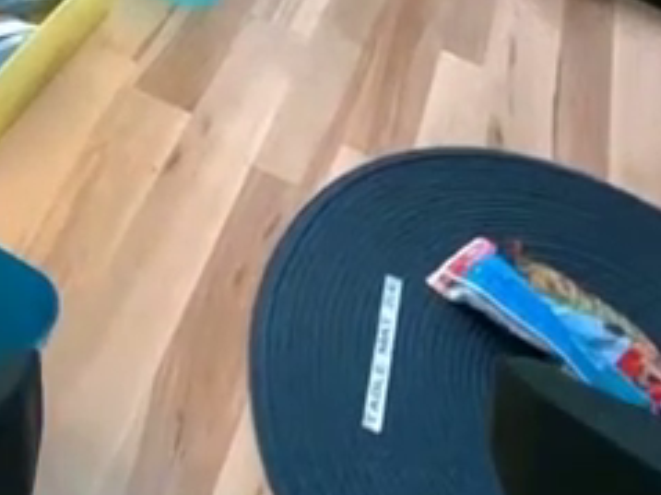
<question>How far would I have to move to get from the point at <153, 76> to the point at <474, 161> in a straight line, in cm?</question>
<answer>20.9</answer>
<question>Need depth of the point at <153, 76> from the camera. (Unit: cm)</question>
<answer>52.9</answer>
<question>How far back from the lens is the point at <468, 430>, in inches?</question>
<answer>17.7</answer>
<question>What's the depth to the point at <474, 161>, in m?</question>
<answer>0.584</answer>
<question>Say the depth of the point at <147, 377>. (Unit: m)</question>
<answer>0.402</answer>
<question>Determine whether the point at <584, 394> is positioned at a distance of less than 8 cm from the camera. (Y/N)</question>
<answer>N.</answer>
